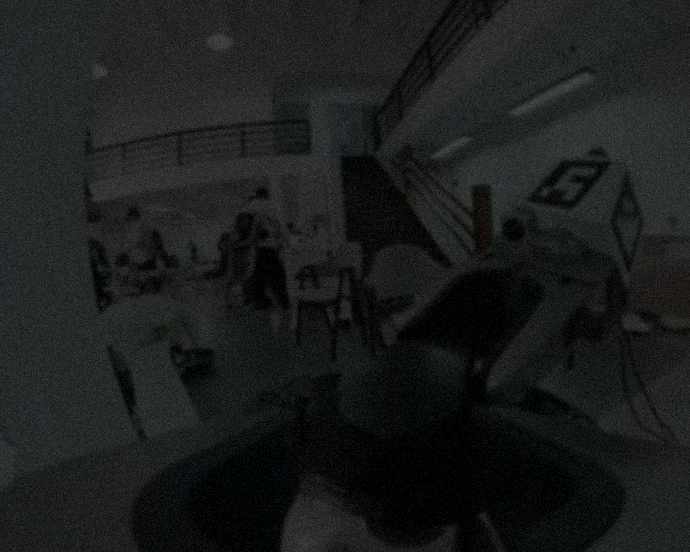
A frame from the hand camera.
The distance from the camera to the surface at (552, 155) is 2.8m.
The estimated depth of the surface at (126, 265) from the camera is 4.7m.
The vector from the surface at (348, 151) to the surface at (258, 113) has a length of 2.3m.
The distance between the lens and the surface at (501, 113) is 3.4m.
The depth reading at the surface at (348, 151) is 6.4m.
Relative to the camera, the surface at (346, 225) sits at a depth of 2.5m.
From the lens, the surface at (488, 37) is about 1.9m away.
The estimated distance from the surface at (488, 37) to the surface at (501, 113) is 1.8m.
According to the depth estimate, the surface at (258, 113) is 5.8m from the camera.
